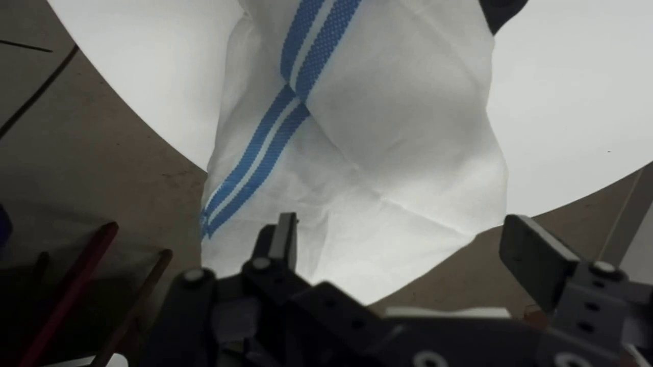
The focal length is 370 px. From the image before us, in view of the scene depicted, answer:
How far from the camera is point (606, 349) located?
0.078 m

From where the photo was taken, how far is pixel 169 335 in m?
0.087

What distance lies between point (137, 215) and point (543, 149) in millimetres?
1277

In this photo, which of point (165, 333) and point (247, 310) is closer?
point (165, 333)

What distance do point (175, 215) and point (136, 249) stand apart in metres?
0.221

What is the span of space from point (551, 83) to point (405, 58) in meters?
0.376

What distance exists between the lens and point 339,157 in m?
0.187

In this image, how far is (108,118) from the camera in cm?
112.3

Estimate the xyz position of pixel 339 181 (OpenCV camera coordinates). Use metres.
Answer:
(0.005, -0.002, 0.186)

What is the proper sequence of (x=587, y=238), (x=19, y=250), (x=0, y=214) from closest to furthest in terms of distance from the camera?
(x=0, y=214) → (x=19, y=250) → (x=587, y=238)

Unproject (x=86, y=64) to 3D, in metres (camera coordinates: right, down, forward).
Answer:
(-0.663, -0.330, 1.029)

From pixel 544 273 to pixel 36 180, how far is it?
1.469 metres

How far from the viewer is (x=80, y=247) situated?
4.462ft

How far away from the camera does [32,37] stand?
0.973m

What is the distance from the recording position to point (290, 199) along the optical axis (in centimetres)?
20.1

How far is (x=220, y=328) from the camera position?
111 mm

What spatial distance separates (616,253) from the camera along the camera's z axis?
1.607m

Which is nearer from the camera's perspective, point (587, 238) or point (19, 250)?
point (19, 250)

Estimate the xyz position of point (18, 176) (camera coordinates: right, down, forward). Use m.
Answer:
(-0.979, -0.027, 1.184)

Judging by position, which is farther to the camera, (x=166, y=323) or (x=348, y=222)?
(x=348, y=222)

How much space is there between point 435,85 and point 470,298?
6.028 feet

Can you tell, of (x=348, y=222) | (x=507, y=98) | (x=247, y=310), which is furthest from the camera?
(x=507, y=98)

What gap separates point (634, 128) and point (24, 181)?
5.071 ft
